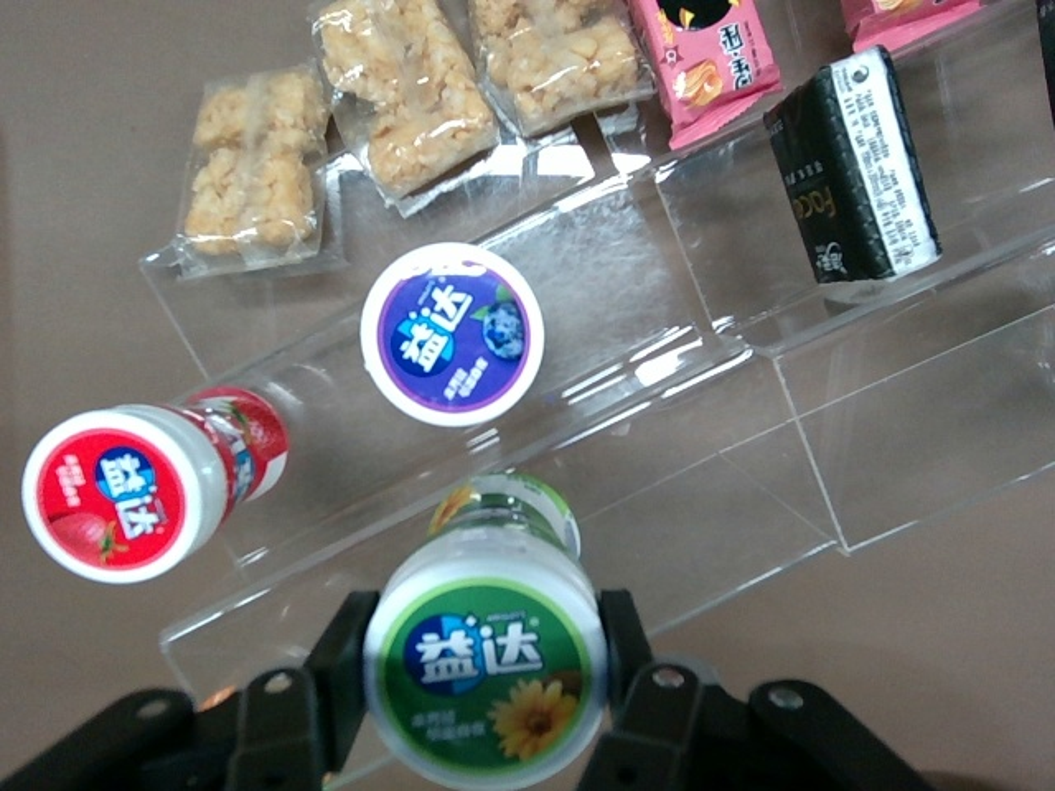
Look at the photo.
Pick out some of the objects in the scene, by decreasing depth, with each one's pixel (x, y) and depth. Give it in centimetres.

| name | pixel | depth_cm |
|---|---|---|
| clear acrylic display rack | [712, 417] | 35.9 |
| clear wrapped snack | [411, 107] | 30.5 |
| clear wrapped snack | [254, 193] | 29.8 |
| clear wrapped snack | [544, 65] | 29.0 |
| pink snack package | [712, 60] | 27.9 |
| black snack package | [841, 142] | 21.0 |

